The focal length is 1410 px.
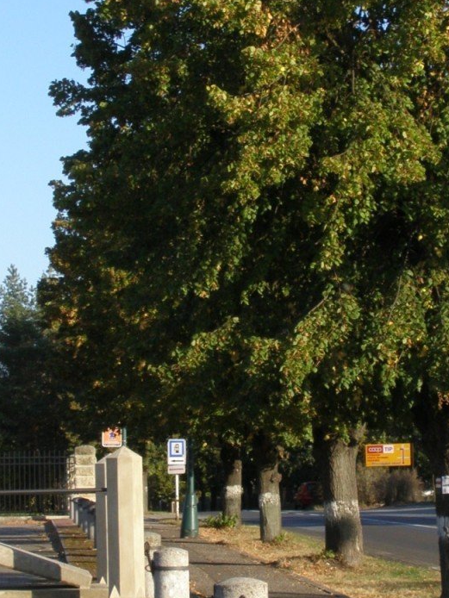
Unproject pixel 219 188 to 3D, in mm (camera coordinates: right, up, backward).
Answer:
(-52, 1128, -14290)

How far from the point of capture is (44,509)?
155 feet

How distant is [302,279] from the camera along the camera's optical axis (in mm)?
15524

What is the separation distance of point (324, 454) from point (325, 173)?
12.1m

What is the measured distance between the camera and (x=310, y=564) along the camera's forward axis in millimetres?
23308

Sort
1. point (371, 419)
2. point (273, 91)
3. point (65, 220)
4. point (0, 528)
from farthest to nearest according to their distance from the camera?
point (0, 528), point (65, 220), point (371, 419), point (273, 91)

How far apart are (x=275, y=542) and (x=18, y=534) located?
971 cm

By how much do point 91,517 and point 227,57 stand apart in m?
12.2

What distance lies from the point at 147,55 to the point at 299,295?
10.4 feet

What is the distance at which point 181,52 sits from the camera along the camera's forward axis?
15.1 m

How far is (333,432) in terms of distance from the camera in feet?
56.5

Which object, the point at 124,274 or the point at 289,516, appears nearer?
the point at 124,274

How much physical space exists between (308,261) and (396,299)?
162cm

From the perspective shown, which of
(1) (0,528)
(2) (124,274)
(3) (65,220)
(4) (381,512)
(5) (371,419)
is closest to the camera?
(5) (371,419)

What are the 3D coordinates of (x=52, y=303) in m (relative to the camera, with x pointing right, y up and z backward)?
(-4.60, -0.12, -37.58)

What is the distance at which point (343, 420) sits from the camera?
55.7 ft

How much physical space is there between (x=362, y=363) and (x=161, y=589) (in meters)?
3.21

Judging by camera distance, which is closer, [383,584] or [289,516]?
[383,584]

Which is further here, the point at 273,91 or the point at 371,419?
the point at 371,419

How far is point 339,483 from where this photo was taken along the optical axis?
24.5 m

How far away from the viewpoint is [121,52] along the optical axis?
59.1 feet

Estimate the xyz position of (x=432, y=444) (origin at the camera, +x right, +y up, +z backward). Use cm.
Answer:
(243, -170, -1659)

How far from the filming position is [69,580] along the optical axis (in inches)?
637
